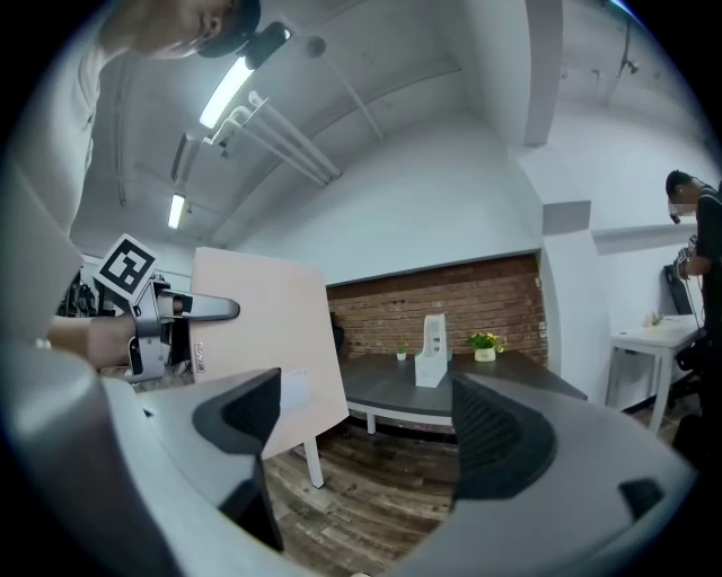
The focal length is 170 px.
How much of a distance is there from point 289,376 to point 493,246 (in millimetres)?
1337

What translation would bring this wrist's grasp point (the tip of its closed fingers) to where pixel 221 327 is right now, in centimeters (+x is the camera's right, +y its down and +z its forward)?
(-18.8, 0.0, 8.6)

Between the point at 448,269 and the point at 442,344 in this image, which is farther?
the point at 448,269

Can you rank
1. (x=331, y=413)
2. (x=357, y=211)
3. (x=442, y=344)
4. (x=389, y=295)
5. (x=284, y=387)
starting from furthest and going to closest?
(x=357, y=211) → (x=389, y=295) → (x=442, y=344) → (x=331, y=413) → (x=284, y=387)

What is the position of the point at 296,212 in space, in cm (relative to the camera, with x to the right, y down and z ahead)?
(-95.2, -110.4, 222.8)

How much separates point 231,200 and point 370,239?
301.6 cm

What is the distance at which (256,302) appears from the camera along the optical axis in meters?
0.24

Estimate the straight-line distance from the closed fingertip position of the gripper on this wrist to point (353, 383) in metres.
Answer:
0.77

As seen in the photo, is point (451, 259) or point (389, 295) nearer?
point (451, 259)

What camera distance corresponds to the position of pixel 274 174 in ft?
6.93

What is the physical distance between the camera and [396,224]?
4.580 feet

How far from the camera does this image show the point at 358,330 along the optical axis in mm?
1571

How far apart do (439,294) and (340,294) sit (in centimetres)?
96.6

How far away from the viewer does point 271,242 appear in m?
2.45

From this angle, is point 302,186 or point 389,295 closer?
point 389,295

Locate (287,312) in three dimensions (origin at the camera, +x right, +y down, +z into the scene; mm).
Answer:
(-132, 42, 283)

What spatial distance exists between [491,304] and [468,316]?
185mm

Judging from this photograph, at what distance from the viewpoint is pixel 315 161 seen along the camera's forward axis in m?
1.82

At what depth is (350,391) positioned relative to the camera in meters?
0.66

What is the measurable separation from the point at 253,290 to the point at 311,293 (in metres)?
0.12

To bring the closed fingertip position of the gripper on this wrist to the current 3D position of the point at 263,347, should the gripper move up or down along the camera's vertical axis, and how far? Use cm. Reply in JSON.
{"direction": "down", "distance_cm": 3.8}

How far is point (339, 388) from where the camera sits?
0.33 m

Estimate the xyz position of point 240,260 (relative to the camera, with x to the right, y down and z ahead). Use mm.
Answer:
(-197, -46, 240)

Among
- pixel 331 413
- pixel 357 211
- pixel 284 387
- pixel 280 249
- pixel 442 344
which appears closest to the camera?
pixel 284 387

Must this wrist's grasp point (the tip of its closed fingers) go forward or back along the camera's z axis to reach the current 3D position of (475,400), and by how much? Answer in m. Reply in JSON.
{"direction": "back", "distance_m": 0.049}

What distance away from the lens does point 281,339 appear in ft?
0.86

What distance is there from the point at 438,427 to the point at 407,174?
227.3cm
